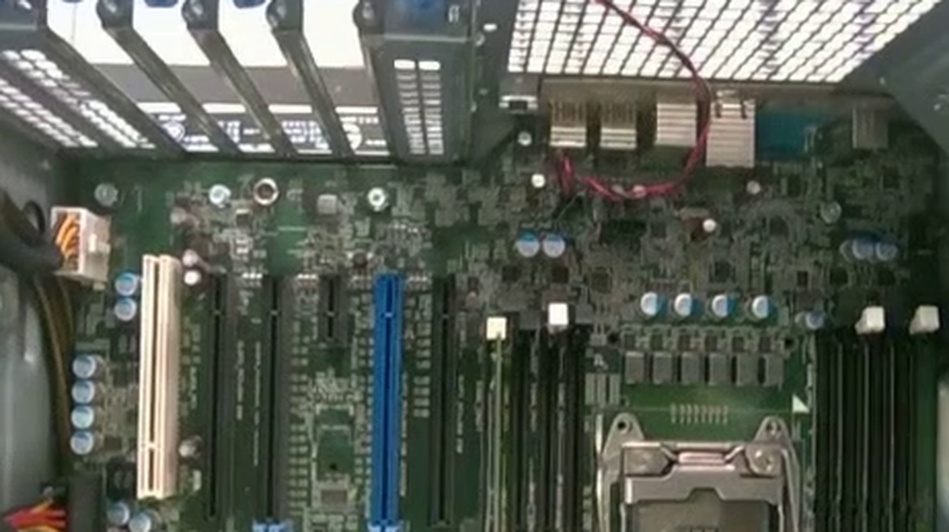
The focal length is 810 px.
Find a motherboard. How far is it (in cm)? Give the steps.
Position in the image: (420, 426)
Edge pixels: (107, 477), (930, 473)
Apparent size = sqrt((930 - 107)**2 + (477 - 473)**2) = 823 px
True size ~ 30.4 cm
Distance from the camera = focal length * true size / apparent size = 810 * 30.4 / 823 = 29.9 cm
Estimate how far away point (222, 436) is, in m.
0.29
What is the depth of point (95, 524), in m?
0.28
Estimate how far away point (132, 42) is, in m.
0.20
